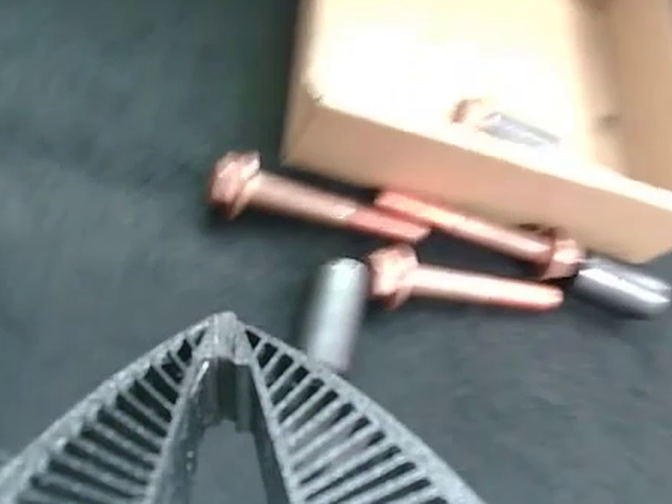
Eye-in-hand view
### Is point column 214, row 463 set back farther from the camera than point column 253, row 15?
nope

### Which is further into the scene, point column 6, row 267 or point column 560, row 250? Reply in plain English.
It would be point column 560, row 250.

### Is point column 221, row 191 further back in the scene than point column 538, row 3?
nope

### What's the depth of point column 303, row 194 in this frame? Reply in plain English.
Roughly 8.8 inches from the viewpoint.

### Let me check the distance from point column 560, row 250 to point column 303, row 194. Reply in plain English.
About 3.8 inches.

